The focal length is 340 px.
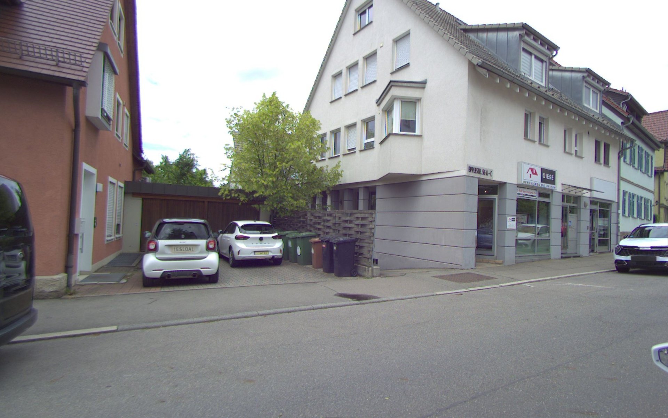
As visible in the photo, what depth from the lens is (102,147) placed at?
32.5 feet

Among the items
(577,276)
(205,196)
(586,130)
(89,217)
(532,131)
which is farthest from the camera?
(586,130)

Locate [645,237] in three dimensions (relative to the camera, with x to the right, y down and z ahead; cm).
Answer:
(986, 79, 1095)

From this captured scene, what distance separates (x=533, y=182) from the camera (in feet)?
43.8

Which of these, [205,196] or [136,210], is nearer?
[136,210]

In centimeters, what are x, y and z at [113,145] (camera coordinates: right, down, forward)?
(-750, -212, 1152)

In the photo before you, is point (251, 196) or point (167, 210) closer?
point (167, 210)

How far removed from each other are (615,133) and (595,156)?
1749 mm

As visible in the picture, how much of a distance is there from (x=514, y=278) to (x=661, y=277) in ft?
13.4

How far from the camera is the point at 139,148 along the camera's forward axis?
1507 cm

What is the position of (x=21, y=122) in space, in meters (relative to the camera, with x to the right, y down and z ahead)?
(-5.78, -1.57, 6.28)

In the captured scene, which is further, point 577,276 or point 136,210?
point 136,210

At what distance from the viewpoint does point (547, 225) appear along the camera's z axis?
47.3 ft

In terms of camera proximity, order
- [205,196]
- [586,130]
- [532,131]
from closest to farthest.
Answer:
[532,131] < [205,196] < [586,130]

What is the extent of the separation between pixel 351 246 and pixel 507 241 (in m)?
6.51

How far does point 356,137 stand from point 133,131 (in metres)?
9.54

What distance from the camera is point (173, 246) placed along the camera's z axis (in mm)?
7795

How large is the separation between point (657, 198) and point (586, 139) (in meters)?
21.7

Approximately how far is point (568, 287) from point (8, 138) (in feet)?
39.1

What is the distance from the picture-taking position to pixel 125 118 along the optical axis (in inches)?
535

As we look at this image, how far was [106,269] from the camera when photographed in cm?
938

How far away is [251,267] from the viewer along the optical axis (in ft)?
34.7

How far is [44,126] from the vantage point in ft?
21.0
